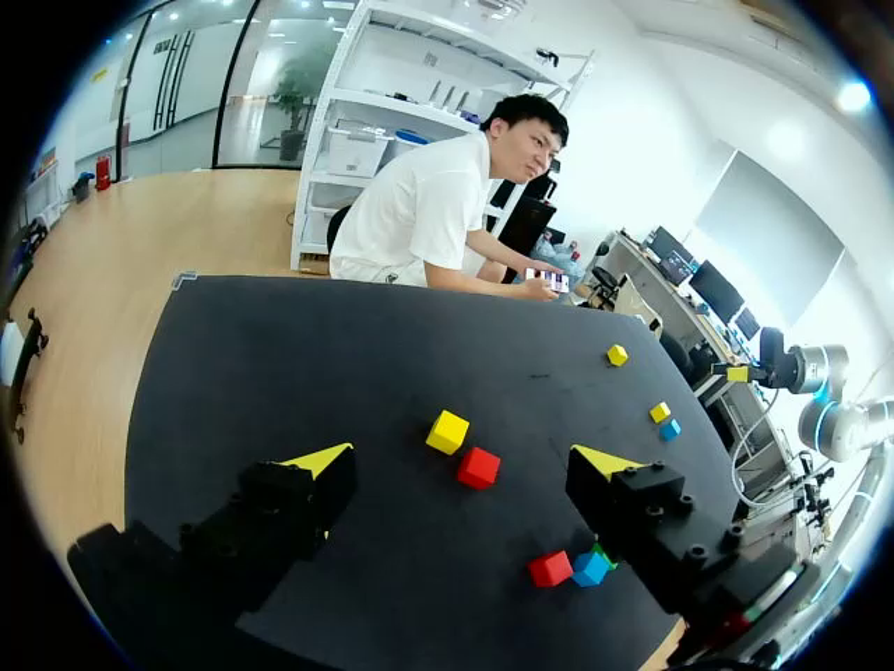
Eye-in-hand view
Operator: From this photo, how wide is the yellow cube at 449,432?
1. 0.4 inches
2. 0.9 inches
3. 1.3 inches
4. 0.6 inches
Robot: 3
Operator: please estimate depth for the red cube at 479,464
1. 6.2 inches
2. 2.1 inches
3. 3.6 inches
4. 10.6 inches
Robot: 4
